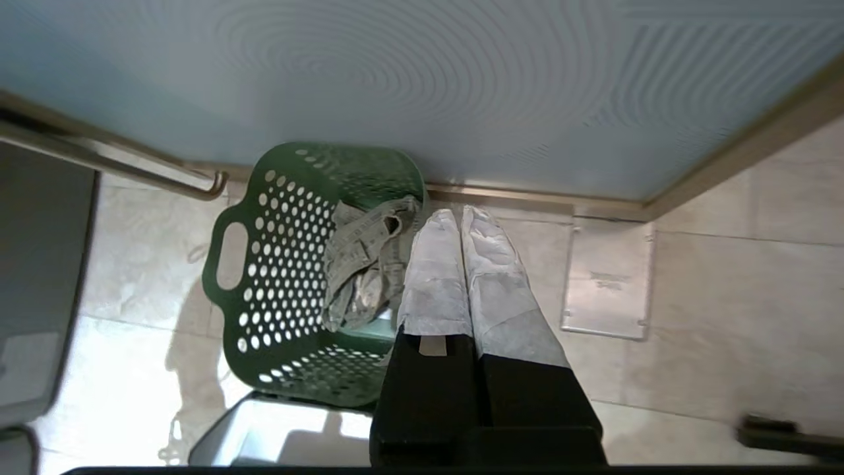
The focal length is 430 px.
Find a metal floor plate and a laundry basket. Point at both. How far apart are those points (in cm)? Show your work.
Metal floor plate: at (610, 256), depth ≈ 82.1 cm
Laundry basket: at (294, 360), depth ≈ 75.3 cm
Offset across the image ≈ 61.9 cm
Depth offset = 82.1 - 75.3 = 6.8 cm
Distance = sqrt(offset across the image^2 + depth offset^2) = sqrt(61.9^2 + 6.8^2) = 62.3 cm
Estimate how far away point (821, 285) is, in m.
0.76
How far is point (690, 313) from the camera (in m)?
0.79
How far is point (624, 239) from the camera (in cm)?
82.8
